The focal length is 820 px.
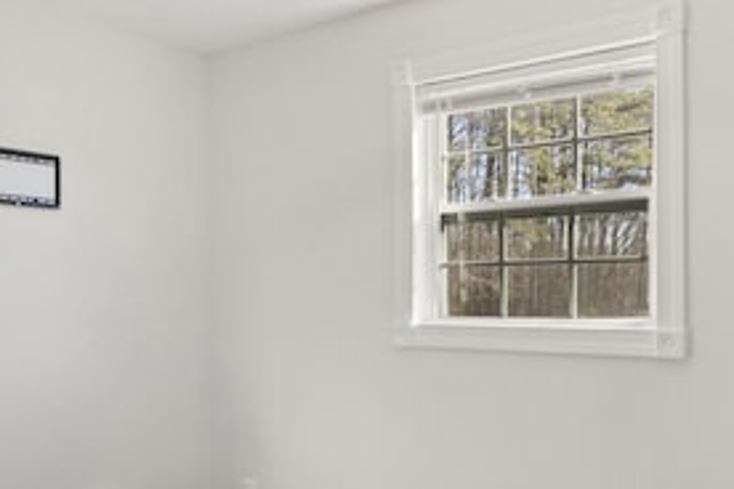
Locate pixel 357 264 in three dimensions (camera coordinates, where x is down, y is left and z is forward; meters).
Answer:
(0.08, 0.03, 3.25)

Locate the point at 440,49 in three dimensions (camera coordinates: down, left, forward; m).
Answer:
(-0.71, -0.27, 3.05)

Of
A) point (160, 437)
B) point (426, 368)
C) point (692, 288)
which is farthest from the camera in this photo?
point (160, 437)

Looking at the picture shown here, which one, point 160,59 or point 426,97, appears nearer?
point 426,97

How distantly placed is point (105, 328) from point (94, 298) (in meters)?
0.13

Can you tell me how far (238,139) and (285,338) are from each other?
923mm

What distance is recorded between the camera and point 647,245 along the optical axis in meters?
2.62

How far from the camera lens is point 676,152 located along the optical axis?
245 centimetres

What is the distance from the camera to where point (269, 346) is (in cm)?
354

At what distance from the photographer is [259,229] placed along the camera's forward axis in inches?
142

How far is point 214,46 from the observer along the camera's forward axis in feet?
12.3

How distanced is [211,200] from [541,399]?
6.08 ft

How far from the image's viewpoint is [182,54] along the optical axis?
12.4 feet

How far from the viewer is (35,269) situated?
3.17 metres

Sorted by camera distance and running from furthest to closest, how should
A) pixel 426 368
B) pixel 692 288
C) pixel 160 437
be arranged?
pixel 160 437, pixel 426 368, pixel 692 288

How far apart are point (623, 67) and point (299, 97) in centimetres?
138

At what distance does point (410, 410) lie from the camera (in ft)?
10.0

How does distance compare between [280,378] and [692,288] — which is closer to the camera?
[692,288]

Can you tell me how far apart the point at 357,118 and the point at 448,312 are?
0.85m

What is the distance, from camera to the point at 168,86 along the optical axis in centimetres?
370

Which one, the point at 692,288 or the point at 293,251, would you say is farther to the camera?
the point at 293,251

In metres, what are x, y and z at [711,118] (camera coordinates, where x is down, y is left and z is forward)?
(-0.37, -1.02, 2.40)

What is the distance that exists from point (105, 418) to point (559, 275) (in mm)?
1912
